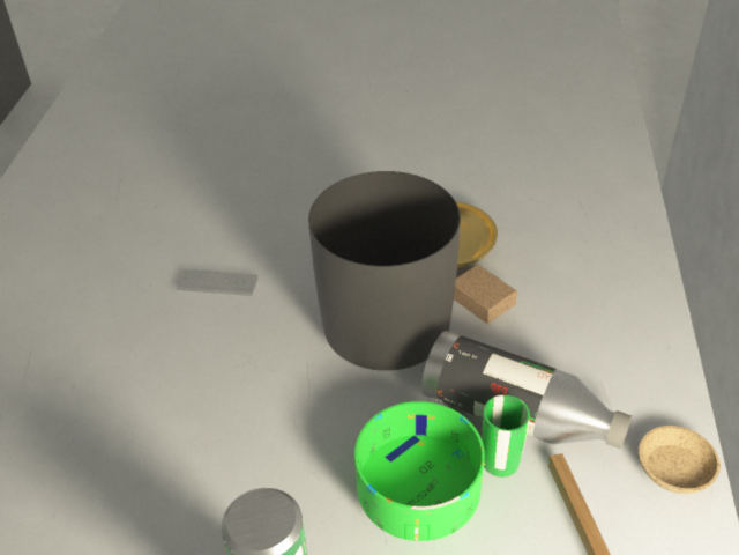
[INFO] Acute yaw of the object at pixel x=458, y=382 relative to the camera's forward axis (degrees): 61
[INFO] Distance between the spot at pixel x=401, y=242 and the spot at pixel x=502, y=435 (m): 0.26
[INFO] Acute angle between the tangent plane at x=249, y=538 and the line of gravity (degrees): 90
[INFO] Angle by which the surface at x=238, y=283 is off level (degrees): 0
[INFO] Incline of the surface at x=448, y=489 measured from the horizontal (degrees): 0
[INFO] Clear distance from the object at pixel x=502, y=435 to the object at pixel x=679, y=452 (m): 0.10
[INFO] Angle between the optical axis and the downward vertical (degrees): 47
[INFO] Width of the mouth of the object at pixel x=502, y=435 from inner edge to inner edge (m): 0.03
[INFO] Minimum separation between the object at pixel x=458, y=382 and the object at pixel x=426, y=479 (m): 0.02
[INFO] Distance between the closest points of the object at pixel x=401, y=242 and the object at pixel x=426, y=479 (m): 0.07
